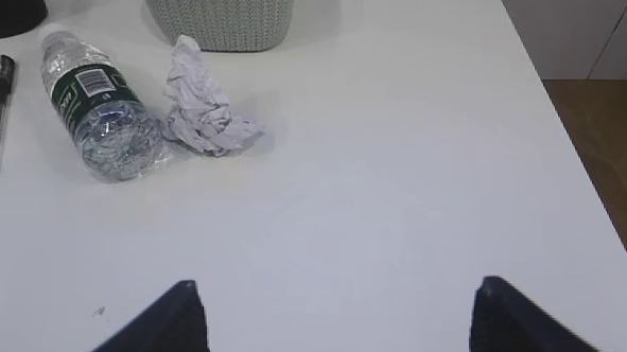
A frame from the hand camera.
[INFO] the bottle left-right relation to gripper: left
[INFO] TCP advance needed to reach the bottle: 281 millimetres
